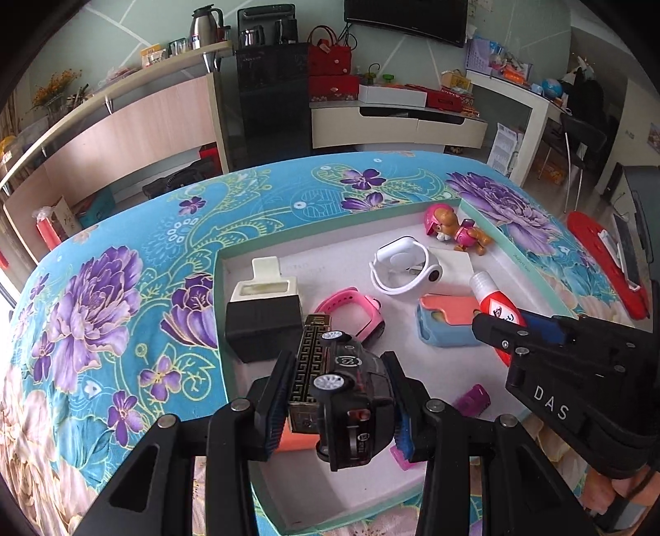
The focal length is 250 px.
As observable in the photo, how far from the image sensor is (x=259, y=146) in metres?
1.056

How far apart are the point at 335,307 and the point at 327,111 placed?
122.7 cm

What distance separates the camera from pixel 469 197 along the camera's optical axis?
328 mm

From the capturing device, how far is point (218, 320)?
0.564 ft

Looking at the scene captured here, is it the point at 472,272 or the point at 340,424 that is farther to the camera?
the point at 472,272

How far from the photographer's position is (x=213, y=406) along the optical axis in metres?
0.155

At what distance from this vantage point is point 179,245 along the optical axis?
0.255m

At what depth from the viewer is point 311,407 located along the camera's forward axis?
83 mm

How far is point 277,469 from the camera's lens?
0.130 metres

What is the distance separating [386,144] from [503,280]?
1403 millimetres

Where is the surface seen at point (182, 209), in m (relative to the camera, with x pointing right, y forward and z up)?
(-0.214, 0.295, 0.114)

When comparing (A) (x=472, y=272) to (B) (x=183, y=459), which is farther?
(A) (x=472, y=272)

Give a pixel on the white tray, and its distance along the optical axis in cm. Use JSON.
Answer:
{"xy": [402, 374], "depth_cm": 9.3}

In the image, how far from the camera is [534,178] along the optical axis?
1.571 meters

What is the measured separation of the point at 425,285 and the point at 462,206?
16.2 centimetres

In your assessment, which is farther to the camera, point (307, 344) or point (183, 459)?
point (307, 344)

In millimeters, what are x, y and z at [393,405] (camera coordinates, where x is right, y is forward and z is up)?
(20, 77, -38)

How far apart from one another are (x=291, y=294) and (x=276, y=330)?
0.036 metres
